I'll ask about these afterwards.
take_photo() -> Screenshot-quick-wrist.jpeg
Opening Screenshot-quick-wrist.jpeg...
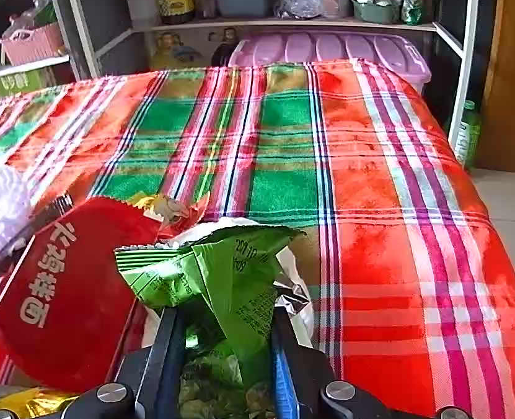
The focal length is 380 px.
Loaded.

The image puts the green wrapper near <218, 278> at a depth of 103 mm.
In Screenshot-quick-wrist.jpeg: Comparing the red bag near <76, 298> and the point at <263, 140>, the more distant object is the point at <263, 140>.
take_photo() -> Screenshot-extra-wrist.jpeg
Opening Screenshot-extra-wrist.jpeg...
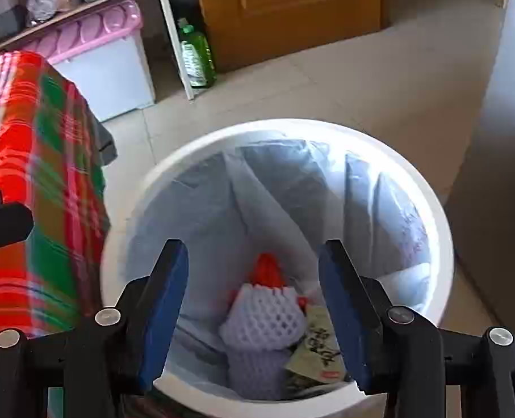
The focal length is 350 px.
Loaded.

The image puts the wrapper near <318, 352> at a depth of 301 mm.
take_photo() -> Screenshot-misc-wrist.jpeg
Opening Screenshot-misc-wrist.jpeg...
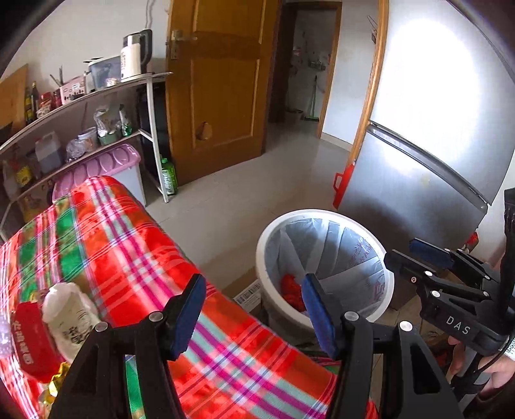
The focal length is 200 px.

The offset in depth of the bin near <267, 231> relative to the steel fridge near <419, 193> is -100 mm.
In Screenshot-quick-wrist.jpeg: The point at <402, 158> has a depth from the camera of 264 mm.
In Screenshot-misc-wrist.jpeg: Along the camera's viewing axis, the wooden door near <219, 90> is 997 mm out.
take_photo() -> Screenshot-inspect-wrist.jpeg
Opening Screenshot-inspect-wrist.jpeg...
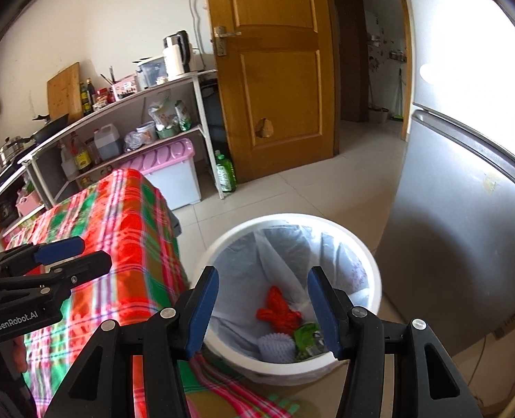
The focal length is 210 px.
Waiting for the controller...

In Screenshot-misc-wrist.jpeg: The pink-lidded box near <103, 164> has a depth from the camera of 793 mm.
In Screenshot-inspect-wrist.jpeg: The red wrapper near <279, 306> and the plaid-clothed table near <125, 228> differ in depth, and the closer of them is the plaid-clothed table.
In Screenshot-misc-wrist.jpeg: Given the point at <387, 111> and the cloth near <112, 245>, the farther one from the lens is the point at <387, 111>.
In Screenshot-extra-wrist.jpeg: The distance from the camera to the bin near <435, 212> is 223 mm.
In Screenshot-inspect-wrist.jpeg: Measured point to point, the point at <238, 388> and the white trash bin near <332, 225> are 272 mm apart.
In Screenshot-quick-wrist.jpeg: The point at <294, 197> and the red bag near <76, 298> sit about 145 mm from each other.
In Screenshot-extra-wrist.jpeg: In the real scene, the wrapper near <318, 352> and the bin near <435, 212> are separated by 165 mm, point to point.
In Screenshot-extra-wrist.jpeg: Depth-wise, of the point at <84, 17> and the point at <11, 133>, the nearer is the point at <11, 133>.
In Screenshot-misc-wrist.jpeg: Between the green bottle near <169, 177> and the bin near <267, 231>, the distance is 932 mm.
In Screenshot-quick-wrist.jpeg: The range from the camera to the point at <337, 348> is 161 mm.
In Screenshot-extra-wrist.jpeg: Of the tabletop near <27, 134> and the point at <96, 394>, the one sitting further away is the tabletop near <27, 134>.
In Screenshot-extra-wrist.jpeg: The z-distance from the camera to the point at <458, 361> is 68 mm.
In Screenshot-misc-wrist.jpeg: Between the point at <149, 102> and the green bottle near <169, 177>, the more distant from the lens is the green bottle near <169, 177>.
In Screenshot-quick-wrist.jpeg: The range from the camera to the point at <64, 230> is 154 mm.
